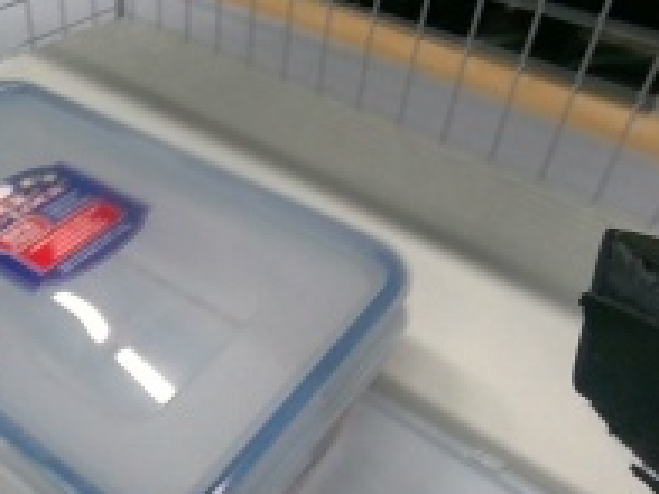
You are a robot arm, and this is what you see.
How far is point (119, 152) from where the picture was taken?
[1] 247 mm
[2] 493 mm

1

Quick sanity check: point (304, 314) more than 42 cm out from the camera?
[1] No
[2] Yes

1

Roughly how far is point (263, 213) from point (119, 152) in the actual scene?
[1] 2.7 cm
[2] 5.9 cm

2

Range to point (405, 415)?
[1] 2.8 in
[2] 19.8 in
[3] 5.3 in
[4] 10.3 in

4

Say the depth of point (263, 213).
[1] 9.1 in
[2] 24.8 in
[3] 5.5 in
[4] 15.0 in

1

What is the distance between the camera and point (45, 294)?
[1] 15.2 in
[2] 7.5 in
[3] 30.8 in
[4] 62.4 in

2

